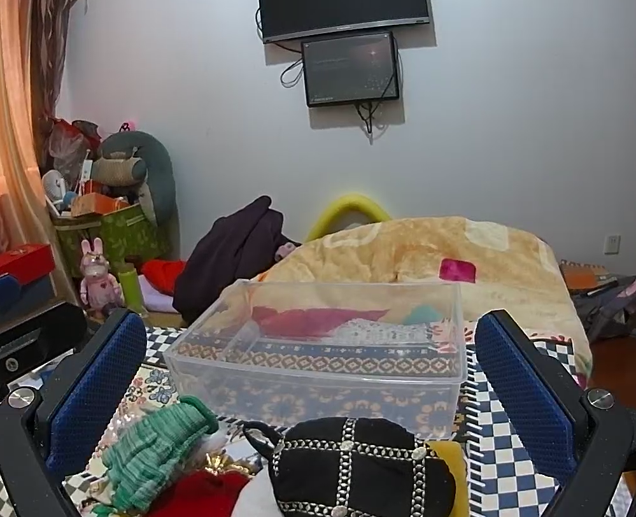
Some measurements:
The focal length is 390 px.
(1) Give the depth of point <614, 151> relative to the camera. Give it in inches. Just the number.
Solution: 53.7
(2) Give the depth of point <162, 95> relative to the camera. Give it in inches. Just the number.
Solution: 69.8
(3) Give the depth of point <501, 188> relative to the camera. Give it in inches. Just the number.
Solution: 61.7
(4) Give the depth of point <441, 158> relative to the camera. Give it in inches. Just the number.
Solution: 62.5
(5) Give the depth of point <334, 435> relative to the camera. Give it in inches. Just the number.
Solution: 9.6
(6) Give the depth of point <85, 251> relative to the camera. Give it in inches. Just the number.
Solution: 44.8
